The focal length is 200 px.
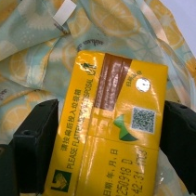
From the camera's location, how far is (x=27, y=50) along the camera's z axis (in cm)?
16.6

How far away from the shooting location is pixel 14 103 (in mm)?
176

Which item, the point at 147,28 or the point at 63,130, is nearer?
the point at 63,130

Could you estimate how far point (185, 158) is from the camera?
76 millimetres

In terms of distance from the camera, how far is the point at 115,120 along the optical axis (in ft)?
0.259

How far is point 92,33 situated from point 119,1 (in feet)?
0.107

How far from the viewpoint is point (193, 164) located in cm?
7.1

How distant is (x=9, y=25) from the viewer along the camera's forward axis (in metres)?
0.147

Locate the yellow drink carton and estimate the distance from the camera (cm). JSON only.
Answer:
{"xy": [109, 131], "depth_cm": 7.7}

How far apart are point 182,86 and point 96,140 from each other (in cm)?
12.7

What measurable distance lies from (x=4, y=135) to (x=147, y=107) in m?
0.138

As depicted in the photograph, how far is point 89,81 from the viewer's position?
0.083 meters

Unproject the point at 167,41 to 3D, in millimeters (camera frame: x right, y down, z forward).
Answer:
(62, -51, 184)

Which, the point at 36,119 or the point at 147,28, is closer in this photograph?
the point at 36,119

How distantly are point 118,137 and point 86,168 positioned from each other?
1.6 cm

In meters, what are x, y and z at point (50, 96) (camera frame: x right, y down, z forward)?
(-0.043, -0.001, 0.183)

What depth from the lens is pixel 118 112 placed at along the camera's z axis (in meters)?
0.080
